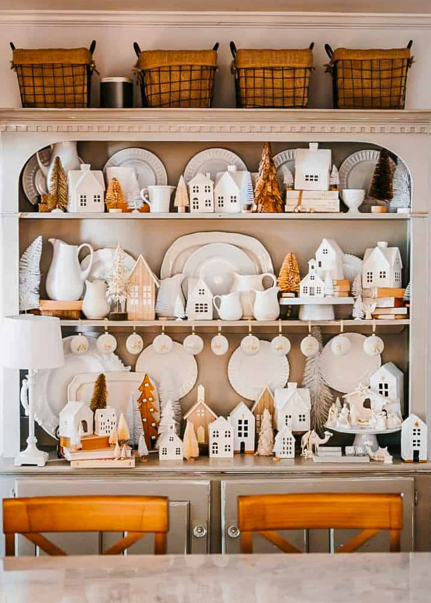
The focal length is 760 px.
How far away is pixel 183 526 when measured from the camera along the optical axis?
2.88 metres

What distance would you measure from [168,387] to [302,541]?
32.7 inches

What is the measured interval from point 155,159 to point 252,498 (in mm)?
1639

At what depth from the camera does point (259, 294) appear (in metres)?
3.09

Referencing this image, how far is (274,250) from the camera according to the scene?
323 centimetres

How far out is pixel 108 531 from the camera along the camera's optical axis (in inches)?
78.8

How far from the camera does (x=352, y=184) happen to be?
3.21 meters

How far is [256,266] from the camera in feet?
10.5

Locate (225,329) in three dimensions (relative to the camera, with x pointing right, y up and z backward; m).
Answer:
(0.04, -0.12, -3.23)

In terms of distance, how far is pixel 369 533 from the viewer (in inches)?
81.0

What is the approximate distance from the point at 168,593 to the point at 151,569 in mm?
130

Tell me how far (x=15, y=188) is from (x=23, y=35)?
0.67 meters

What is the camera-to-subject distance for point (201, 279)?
3125mm

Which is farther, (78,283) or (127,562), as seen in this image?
(78,283)

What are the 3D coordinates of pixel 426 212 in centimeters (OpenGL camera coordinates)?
(84, 36, -304)

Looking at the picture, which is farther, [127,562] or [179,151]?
[179,151]

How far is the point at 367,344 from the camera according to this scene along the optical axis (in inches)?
126

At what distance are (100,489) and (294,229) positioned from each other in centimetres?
133

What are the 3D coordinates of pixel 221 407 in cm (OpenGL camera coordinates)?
(3, -45, -327)

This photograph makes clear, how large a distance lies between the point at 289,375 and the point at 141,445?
708mm
